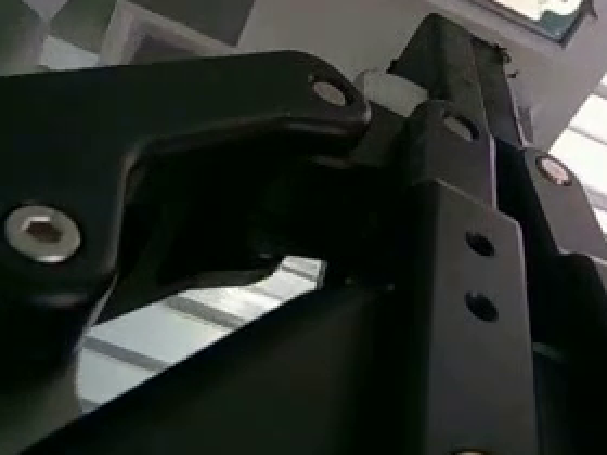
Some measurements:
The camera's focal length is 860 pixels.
The depth of the point at 24,334 is 2.8 inches.
The straight-line distance between the point at 139,50 and the point at 395,131 is 5.2 inches.
The distance between the lens and the point at 447,102 is 4.9 inches.
The distance from the point at 534,59 to the point at 24,334 is 8.5 inches.
The distance between the lens and the point at 423,228 is 3.6 inches.
The distance between the lens and the point at 337,11 is 10.1 inches.
The camera depth at the point at 534,59 is 10.1 inches.
From the camera's viewpoint, the farther of the point at 395,131 and the point at 139,50 is the point at 139,50.
